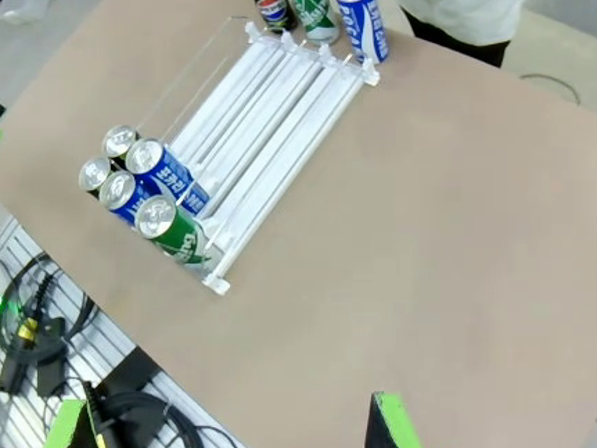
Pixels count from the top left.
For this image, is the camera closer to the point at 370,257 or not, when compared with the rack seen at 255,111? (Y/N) Y
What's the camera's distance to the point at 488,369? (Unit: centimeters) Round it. 51
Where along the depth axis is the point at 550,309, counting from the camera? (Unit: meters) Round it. 0.52
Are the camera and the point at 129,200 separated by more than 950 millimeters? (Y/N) N
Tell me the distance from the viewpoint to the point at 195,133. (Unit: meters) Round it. 0.76
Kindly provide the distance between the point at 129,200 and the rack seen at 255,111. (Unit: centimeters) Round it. 26
